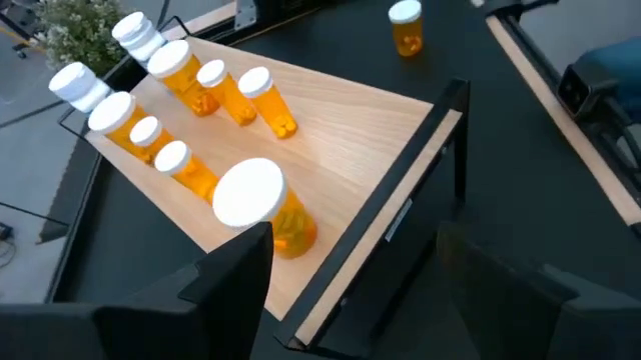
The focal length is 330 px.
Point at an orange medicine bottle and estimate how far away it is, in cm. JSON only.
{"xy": [254, 198], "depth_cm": 18.1}
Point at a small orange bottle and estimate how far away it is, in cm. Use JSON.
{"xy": [214, 78], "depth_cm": 27.0}
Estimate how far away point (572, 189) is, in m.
0.330
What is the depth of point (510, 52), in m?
0.449
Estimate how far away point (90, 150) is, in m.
2.316
